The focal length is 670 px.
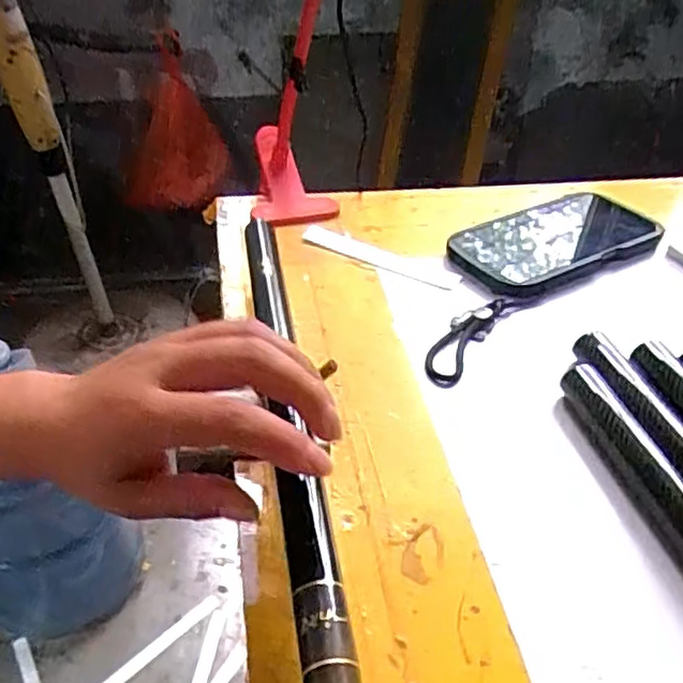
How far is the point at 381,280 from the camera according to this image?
0.497 metres

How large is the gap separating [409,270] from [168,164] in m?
1.086

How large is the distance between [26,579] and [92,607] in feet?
0.533

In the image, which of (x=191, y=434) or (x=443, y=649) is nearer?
(x=191, y=434)

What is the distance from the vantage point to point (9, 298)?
135.6cm

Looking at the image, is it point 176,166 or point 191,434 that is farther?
point 176,166

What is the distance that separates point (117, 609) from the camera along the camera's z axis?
102.5cm

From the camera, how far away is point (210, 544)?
1.117 meters

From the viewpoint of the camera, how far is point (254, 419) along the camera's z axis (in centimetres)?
25.1

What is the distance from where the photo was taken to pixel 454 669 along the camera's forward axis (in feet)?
0.921

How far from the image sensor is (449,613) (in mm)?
298

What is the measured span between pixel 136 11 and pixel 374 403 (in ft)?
4.135

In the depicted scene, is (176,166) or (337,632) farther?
(176,166)

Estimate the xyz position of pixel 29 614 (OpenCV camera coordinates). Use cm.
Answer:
(-46.3, 40.6, 97.0)

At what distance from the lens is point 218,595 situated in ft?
3.462

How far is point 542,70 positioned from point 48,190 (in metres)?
1.118

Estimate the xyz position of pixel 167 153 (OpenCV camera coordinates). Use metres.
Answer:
(-0.376, -0.406, 1.423)

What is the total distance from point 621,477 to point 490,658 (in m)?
0.128

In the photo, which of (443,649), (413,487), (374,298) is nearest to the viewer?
(443,649)

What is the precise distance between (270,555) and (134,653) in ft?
2.626

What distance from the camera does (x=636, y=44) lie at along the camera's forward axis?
1.558 meters

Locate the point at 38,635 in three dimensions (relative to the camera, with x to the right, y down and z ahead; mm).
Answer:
(-451, 437, 973)

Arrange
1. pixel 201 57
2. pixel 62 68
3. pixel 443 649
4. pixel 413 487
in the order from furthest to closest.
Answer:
pixel 201 57 → pixel 62 68 → pixel 413 487 → pixel 443 649
